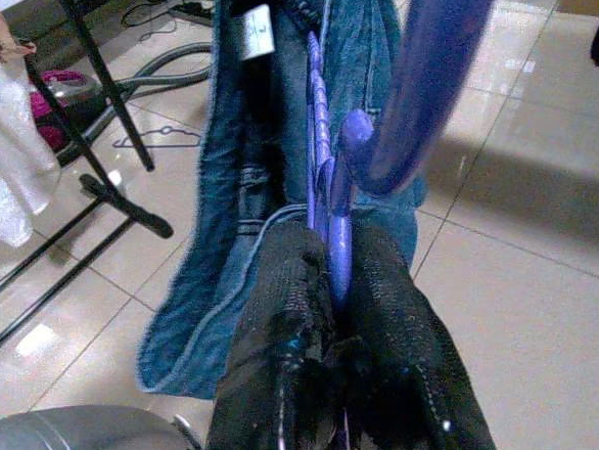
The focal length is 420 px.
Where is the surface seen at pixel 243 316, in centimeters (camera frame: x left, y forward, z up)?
(0.9, 6.6, -1.4)

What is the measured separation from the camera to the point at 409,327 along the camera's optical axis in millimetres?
61

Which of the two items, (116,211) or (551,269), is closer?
(551,269)

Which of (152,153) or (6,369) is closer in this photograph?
(6,369)

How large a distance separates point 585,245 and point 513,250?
0.492 ft

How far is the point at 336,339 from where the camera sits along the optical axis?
0.066 meters

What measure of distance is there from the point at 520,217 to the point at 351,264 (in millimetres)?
1044

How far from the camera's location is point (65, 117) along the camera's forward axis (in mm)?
868

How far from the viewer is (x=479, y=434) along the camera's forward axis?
55 mm

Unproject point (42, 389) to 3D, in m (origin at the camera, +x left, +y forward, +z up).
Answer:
(0.529, 0.853, -0.337)

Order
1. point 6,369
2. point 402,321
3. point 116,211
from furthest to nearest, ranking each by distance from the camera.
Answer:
point 116,211 > point 6,369 > point 402,321

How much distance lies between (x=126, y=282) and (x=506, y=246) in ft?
2.905

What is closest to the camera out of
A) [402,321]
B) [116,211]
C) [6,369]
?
[402,321]

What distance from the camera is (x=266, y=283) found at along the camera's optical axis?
6.8 cm

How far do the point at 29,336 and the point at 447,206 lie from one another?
3.370ft

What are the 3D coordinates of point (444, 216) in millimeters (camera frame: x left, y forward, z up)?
(-356, 1016, 21)

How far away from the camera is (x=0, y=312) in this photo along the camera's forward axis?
97.4cm

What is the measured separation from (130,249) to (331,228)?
3.385 ft

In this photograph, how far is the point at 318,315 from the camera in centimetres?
6.2

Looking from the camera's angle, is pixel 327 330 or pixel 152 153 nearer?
pixel 327 330

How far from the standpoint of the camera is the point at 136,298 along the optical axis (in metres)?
0.943

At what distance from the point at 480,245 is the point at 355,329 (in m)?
0.988

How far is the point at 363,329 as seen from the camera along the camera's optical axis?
0.063 metres
